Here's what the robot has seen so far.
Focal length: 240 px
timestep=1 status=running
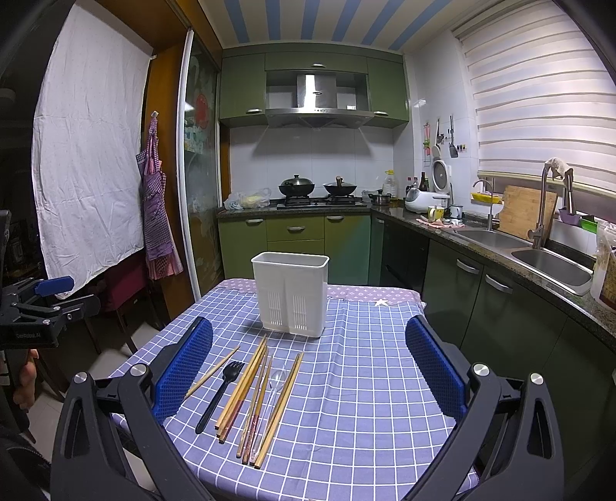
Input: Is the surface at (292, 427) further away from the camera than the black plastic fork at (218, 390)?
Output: no
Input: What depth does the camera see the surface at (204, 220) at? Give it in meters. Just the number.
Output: 1.63
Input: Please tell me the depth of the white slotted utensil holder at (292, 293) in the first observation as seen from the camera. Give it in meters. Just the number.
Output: 0.44
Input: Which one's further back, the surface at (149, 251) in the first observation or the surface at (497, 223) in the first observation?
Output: surface at (149, 251) in the first observation
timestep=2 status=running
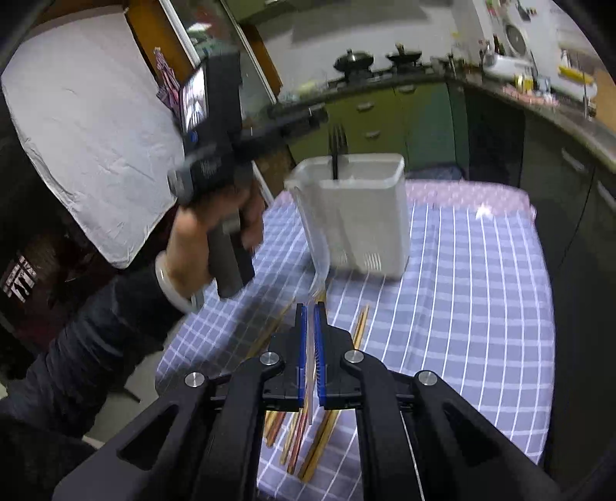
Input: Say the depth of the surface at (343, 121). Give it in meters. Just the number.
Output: 1.48
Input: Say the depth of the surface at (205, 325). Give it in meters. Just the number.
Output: 0.39
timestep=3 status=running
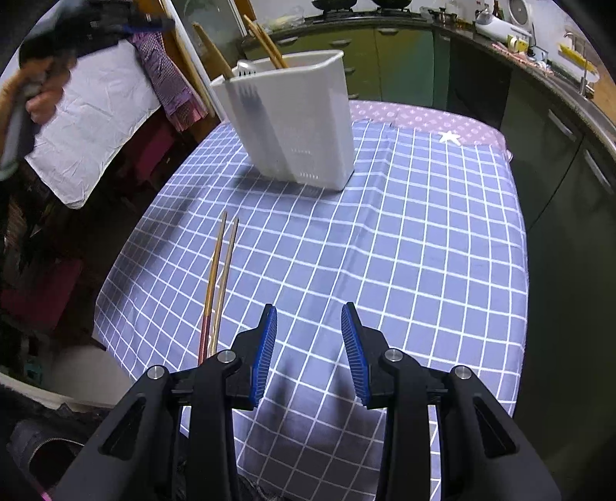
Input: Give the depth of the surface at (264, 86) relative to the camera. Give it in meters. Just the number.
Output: 0.18
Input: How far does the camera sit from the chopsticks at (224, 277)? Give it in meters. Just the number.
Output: 0.26
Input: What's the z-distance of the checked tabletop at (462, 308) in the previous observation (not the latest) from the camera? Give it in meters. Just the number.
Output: 0.25
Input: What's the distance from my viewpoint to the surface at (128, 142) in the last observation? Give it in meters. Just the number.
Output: 0.90
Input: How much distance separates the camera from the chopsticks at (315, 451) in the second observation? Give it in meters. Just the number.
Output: 0.20
